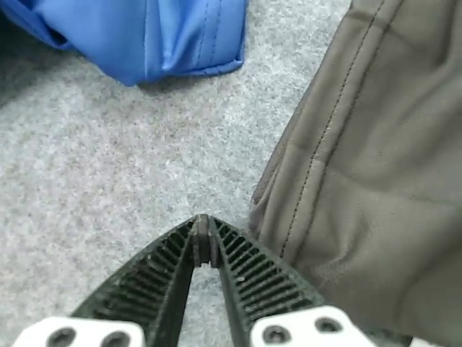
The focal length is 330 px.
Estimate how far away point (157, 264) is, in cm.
9.9
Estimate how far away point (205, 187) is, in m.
0.143
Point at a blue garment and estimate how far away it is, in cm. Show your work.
Location: (151, 36)
Opposite edges: (44, 43), (243, 43)
Apparent size = 243 - 44 = 199 px
Real size ≈ 8.7 cm
Depth = focal length × real size / apparent size = 330 × 8.7 / 199 = 14.4 cm
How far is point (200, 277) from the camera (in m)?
0.138
